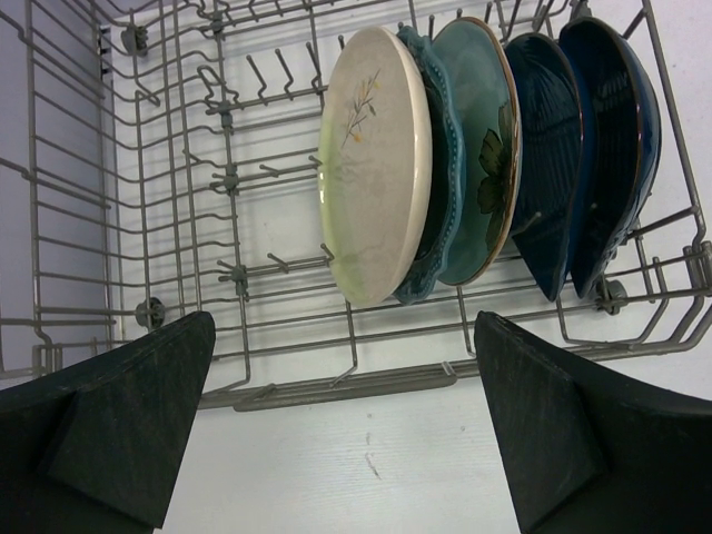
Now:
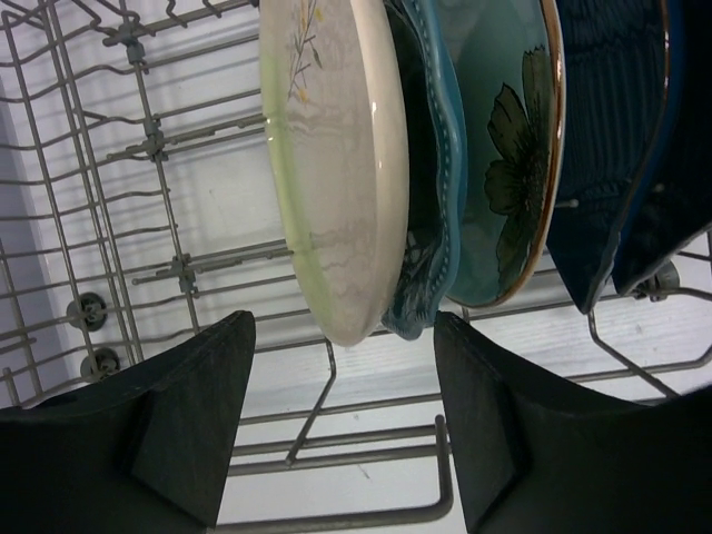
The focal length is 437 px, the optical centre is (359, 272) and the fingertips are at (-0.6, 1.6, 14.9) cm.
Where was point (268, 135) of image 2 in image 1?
[321, 176]
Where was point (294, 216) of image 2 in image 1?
[334, 235]
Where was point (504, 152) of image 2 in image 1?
[489, 171]
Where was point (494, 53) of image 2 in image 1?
[482, 112]
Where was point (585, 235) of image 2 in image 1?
[548, 239]
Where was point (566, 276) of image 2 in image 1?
[535, 269]
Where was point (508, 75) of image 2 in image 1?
[491, 123]
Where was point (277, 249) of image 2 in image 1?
[315, 263]
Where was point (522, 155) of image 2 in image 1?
[500, 168]
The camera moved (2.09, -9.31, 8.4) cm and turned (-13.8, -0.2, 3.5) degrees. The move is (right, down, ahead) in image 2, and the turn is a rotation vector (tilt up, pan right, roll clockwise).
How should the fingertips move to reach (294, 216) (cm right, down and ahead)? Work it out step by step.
Match in image 1: (334, 235)
Lens distortion: small
With the camera's turn undone = (334, 235) rotated by (13.8, 0.2, -3.5) degrees = (329, 126)
Shift in y = 126 - 216 = -90 px
Pixels from centre = 126 - 272 = -146 px
Depth = (focal length * move down - pixels from centre * move ahead) / shift = (437 * (-9.31) - (-146) * 8.4) / (-90) = (-4068.47 - (-1226.4)) / (-90) = -2842.07 / (-90) = 31.6 cm
Right of the camera = (x - centre x) * depth / focal length = (294 - 359) * 31.6 / 437 = -4.7 cm
Down from the camera = (y - centre y) * depth / focal length = (216 - 272) * 31.6 / 437 = -4.0 cm
From the fingertips = (right, down, depth) - fingertips = (-4.7, -4.0, 31.6) - (-0.6, 1.6, 14.9) = (-4.1, -5.6, 16.7) cm
Between the fingers? no
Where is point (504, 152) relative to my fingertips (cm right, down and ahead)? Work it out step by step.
Match in image 1: (489, 171)
Lens distortion: small
With the camera's turn undone = (489, 171) rotated by (13.8, 0.2, -3.5) degrees = (493, 42)
Shift in y = 42 - 152 = -110 px
Pixels from centre = 42 - 272 = -230 px
Depth = (focal length * move down - pixels from centre * move ahead) / shift = (437 * (-9.31) - (-230) * 8.4) / (-110) = (-4068.47 - (-1932)) / (-110) = -2136.47 / (-110) = 19.4 cm
Right of the camera = (x - centre x) * depth / focal length = (504 - 359) * 19.4 / 437 = 6.4 cm
Down from the camera = (y - centre y) * depth / focal length = (152 - 272) * 19.4 / 437 = -5.3 cm
From the fingertips = (right, down, depth) - fingertips = (6.4, -5.3, 19.4) - (-0.6, 1.6, 14.9) = (7.0, -6.9, 4.5) cm
Between the fingers? no
